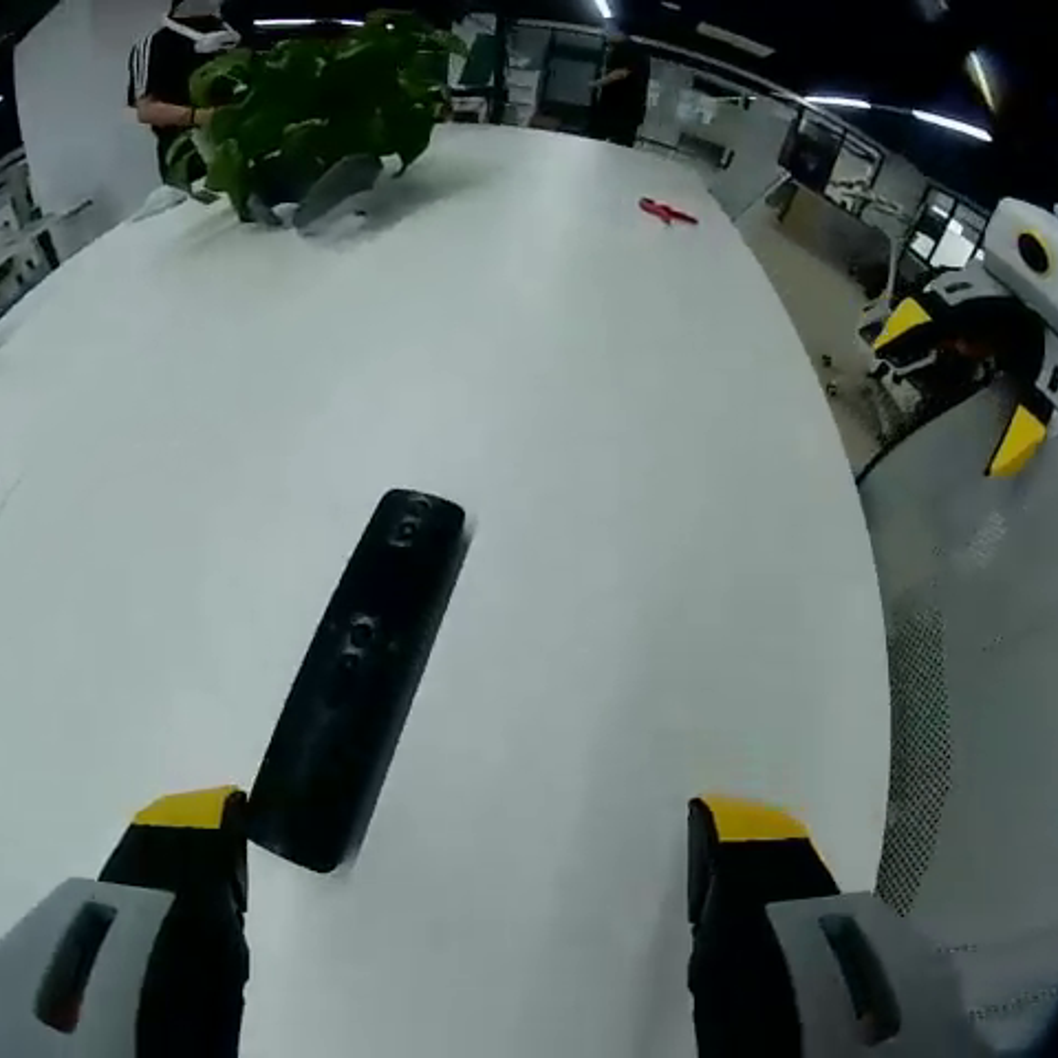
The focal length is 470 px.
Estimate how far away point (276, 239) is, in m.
0.376
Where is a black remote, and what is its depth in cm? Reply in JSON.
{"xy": [327, 759], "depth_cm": 14.3}
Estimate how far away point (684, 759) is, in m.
0.158
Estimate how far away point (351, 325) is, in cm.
28.1
